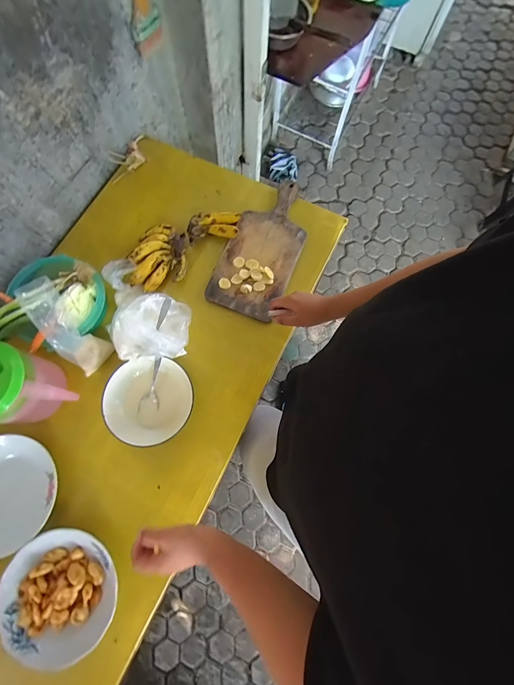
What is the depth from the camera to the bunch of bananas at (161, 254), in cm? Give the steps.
Edge pixels: (156, 225), (156, 291)
Physical size across the line of sight: about 14.9 cm
Size in pixels = 291 - 225 = 66 px
Focal length: about 300 px
Depth = focal length * physical size / size in pixels = 300 * 14.9 / 66 = 67.7 cm
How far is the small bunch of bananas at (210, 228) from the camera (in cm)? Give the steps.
Edge pixels: (186, 228), (238, 223)
Physical size across the line of sight: about 12.2 cm
Size in pixels = sqrt((238 - 186)^2 + (228 - 223)^2) = 52 px
Depth = focal length * physical size / size in pixels = 300 * 12.2 / 52 = 70.4 cm
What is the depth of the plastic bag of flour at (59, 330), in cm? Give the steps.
Edge pixels: (22, 286), (99, 368)
Physical size across the line of sight: about 21.6 cm
Size in pixels = sqrt((99 - 22)^2 + (368 - 286)^2) = 112 px
Depth = focal length * physical size / size in pixels = 300 * 21.6 / 112 = 57.9 cm
